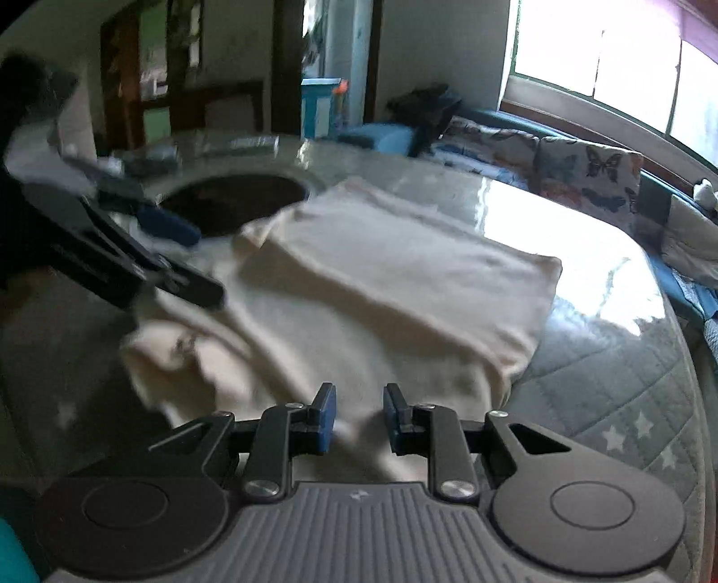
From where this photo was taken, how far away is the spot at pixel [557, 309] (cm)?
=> 27.0
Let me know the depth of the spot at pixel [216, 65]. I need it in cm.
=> 200.0
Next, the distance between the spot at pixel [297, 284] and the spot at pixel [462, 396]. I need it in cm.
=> 13.9
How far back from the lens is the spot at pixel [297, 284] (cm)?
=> 24.1
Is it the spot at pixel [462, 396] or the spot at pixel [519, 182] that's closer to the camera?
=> spot at pixel [462, 396]
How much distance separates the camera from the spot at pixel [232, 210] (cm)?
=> 38.3
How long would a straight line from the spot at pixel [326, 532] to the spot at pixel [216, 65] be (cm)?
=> 307.4
